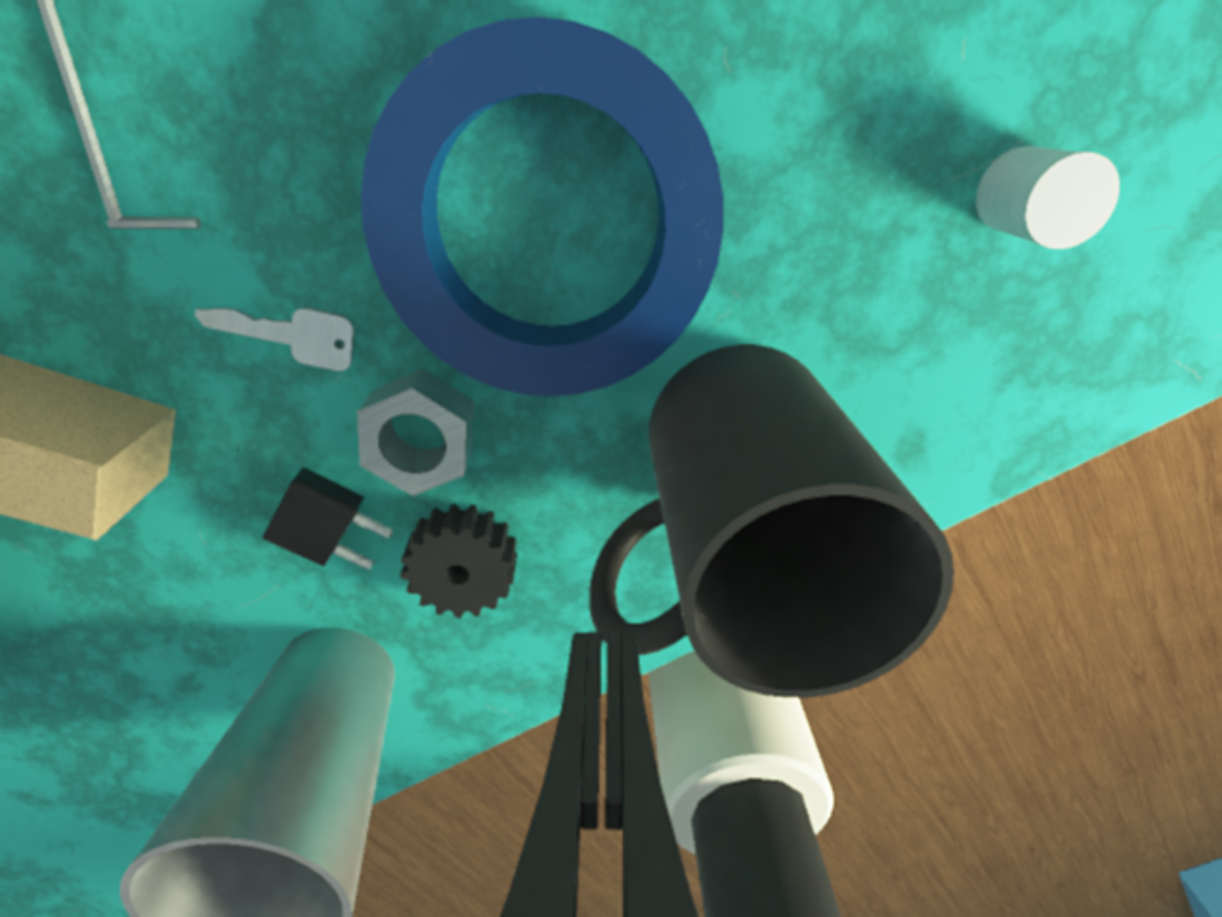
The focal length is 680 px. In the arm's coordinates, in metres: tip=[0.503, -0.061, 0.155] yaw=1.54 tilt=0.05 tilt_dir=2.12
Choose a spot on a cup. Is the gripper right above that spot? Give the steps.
Cup: at (277, 793)
Spot straight below the gripper: (593, 372)
Error right in the image ≈ -0.109 m
Error up in the image ≈ -0.128 m
Image right, in the arm's axes = (cos(yaw), sin(yaw)) = (cos(1.54), sin(1.54)) = (0.031, 1.000)
Image up, in the arm's axes = (-sin(yaw), cos(yaw)) = (-1.000, 0.031)
Move = error right × image right + error up × image up = -0.109 × (0.031, 1.000) + (-0.128) × (-1.000, 0.031) = (0.125, -0.113) m
New position = tip + move = (0.503, -0.061) + (0.125, -0.113) = (0.628, -0.174) m
Length of the move = √(0.125² + (-0.113)²) = 0.169 m
Lined up (within 0.02 m)? 0.169 ≥ 0.02, so no
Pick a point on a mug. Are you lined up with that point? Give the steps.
Mug: at (795, 564)
Spot straight below the gripper: (593, 372)
Error right in the image ≈ 0.073 m
Error up in the image ≈ -0.065 m
Image right, in the arm's axes = (cos(yaw), sin(yaw)) = (cos(1.54), sin(1.54)) = (0.031, 1.000)
Image up, in the arm's axes = (-sin(yaw), cos(yaw)) = (-1.000, 0.031)
Move = error right × image right + error up × image up = 0.073 × (0.031, 1.000) + (-0.065) × (-1.000, 0.031) = (0.067, 0.071) m
New position = tip + move = (0.503, -0.061) + (0.067, 0.071) = (0.570, 0.010) m
Length of the move = √(0.067² + 0.071²) = 0.098 m
Lined up (within 0.02 m)? 0.098 ≥ 0.02, so no
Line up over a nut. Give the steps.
Nut: at (407, 457)
Spot straight below the gripper: (593, 372)
Error right in the image ≈ -0.072 m
Error up in the image ≈ -0.041 m
Image right, in the arm's axes = (cos(yaw), sin(yaw)) = (cos(1.54), sin(1.54)) = (0.031, 1.000)
Image up, in the arm's axes = (-sin(yaw), cos(yaw)) = (-1.000, 0.031)
Move = error right × image right + error up × image up = -0.072 × (0.031, 1.000) + (-0.041) × (-1.000, 0.031) = (0.039, -0.073) m
New position = tip + move = (0.503, -0.061) + (0.039, -0.073) = (0.542, -0.134) m
Length of the move = √(0.039² + (-0.073)²) = 0.083 m
Already lined up (within 0.02 m)? 0.083 ≥ 0.02, so no
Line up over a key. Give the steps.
Key: at (302, 333)
Spot straight below the gripper: (593, 372)
Error right in the image ≈ -0.105 m
Error up in the image ≈ 0.007 m
Image right, in the arm's axes = (cos(yaw), sin(yaw)) = (cos(1.54), sin(1.54)) = (0.031, 1.000)
Image up, in the arm's axes = (-sin(yaw), cos(yaw)) = (-1.000, 0.031)
Move = error right × image right + error up × image up = -0.105 × (0.031, 1.000) + 0.007 × (-1.000, 0.031) = (-0.010, -0.105) m
New position = tip + move = (0.503, -0.061) + (-0.010, -0.105) = (0.493, -0.166) m
Length of the move = √((-0.010)² + (-0.105)²) = 0.105 m
Already lined up (within 0.02 m)? 0.105 ≥ 0.02, so no
